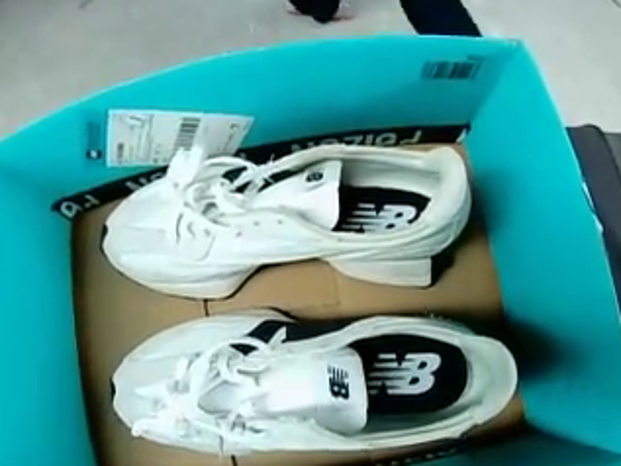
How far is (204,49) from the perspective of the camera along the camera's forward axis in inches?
57.11

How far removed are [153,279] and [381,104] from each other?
0.725 feet

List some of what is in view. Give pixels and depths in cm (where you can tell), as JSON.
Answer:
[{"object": "shoebox", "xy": [14, 361]}, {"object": "paper tag", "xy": [151, 136], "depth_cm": 29.5}]

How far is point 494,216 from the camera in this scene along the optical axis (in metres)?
0.323

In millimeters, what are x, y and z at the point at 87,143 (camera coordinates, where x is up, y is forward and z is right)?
(77, 280, -171)

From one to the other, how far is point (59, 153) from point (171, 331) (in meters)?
0.170

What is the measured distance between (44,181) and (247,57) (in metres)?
0.206

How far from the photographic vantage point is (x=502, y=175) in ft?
0.981

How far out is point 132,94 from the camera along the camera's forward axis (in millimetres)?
249

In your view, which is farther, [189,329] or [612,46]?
[612,46]

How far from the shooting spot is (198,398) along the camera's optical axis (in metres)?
0.230

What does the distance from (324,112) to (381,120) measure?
5.0 cm

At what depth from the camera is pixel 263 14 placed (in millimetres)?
1492

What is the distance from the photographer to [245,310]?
1.061 feet

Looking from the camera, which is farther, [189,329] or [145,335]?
[145,335]

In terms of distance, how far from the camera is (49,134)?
0.254m

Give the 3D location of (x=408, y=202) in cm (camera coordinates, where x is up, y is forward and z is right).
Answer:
(2.5, 31.5, 7.5)

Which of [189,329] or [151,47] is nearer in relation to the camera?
[189,329]
